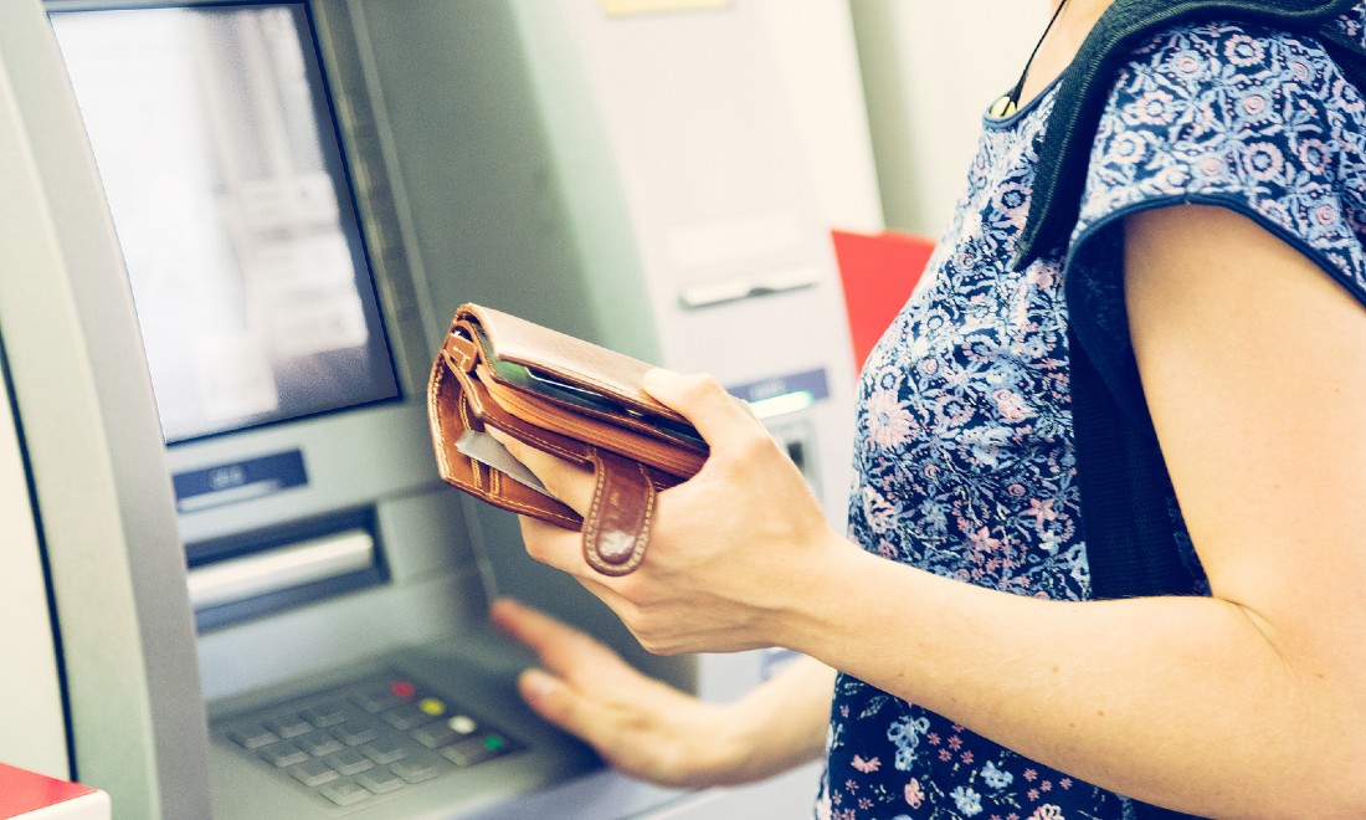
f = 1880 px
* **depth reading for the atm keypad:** 117 cm
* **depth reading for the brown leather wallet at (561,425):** 80 cm
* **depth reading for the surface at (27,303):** 99 cm
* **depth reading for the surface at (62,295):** 98 cm
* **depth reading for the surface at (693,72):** 123 cm
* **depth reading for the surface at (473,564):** 133 cm
